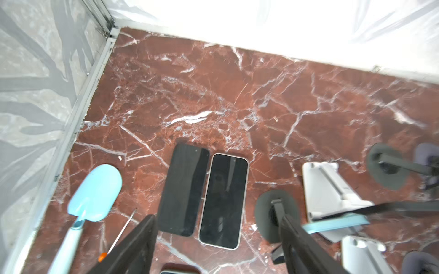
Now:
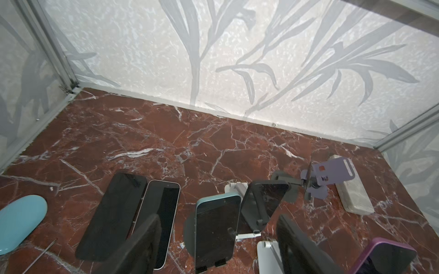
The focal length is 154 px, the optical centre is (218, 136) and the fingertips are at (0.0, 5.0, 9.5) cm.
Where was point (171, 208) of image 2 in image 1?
[241, 186]
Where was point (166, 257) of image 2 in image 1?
[239, 238]
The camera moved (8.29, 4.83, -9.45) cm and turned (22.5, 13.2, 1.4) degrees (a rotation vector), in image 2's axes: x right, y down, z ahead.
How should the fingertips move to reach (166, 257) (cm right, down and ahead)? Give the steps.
Match in image 1: (239, 238)
Lens distortion: small
With the camera's turn undone = (239, 238) rotated by (-22.5, -13.2, -1.4) degrees = (209, 362)
Parallax in y = 362 - 257 = 105 px
Pixels from centre = 362 - 136 = 226 px
Depth = (focal length * move down - pixels from centre * move ahead) / parallax = (154 * 4.83 - 226 * (-9.45)) / 105 = (743.82 - (-2135.7)) / 105 = 2879.52 / 105 = 27.4 cm
Right of the camera ~ -9.3 cm
Down from the camera ~ 20.3 cm
From the fingertips = (right, down, depth) - fingertips = (-9.3, 20.3, 27.4) - (0.0, 5.0, 9.5) = (-9.3, 15.3, 17.9) cm
Between the fingers? no
